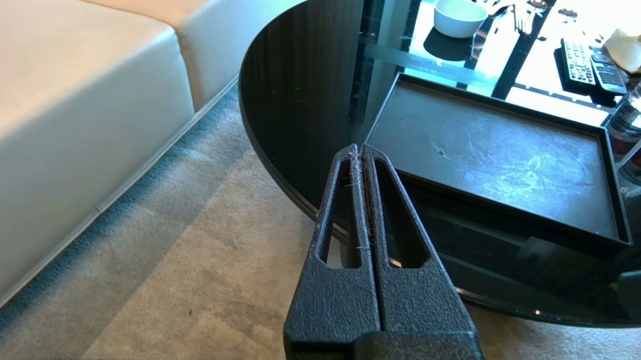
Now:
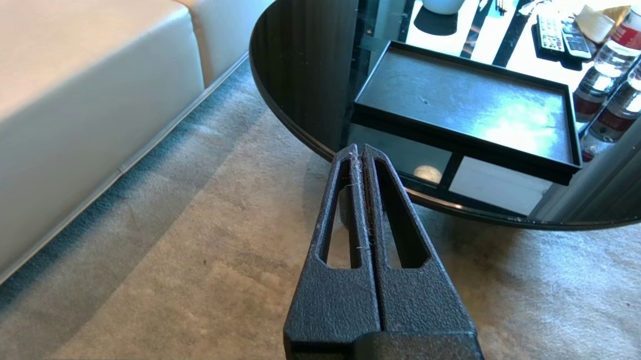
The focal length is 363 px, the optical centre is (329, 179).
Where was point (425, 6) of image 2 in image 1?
[436, 28]
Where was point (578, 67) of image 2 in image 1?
[611, 102]
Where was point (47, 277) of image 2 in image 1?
[13, 332]
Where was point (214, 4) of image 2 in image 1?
[204, 24]
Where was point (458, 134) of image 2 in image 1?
[481, 198]
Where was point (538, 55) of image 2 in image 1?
[565, 88]
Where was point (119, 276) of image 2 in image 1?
[94, 330]
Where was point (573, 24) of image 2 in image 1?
[602, 50]
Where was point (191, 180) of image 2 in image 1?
[179, 213]
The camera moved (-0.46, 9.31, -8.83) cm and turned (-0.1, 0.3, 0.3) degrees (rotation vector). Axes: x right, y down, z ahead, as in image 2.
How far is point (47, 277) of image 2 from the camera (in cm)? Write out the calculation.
Same point in image 1: (13, 332)
Lens distortion: small
Without the rotation = (13, 332) rotated by (0.1, -0.3, -0.3) degrees = (11, 334)
Parallax in y = 334 - 277 = 57 px
Pixels from centre = 334 - 179 = 155 px
Depth = (focal length · move down - pixels from centre · move ahead) / parallax = (363 · 9.31 - 155 · (-8.83)) / 57 = (3379.53 - (-1368.65)) / 57 = 4748.18 / 57 = 83.3 cm
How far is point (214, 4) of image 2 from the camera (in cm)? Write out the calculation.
Same point in image 1: (204, 24)
Lens distortion: small
Without the rotation = (204, 24) rotated by (0.1, -0.3, -0.3) degrees = (201, 24)
Parallax in y = 24 - 4 = 20 px
Pixels from centre = 24 - 179 = -155 px
Depth = (focal length · move down - pixels from centre · move ahead) / parallax = (363 · 9.31 - (-155) · (-8.83)) / 20 = (3379.53 - 1368.65) / 20 = 2010.88 / 20 = 100.5 cm
